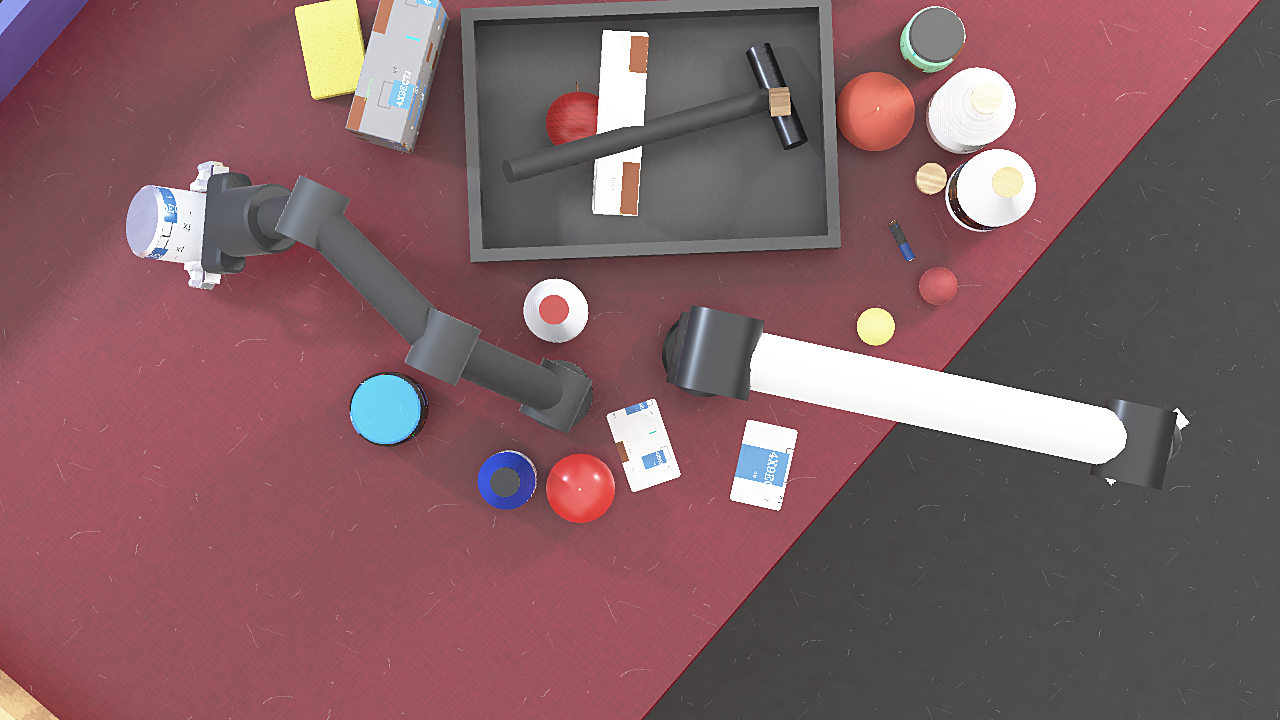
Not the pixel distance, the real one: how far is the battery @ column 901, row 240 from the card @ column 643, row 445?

Roughly 1.1 ft.

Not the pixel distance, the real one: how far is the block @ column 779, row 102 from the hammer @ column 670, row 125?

Roughly 0.4 ft.

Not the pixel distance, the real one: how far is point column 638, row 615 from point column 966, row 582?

Roughly 2.7 ft.

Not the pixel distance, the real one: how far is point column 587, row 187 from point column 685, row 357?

Roughly 2.1 ft.

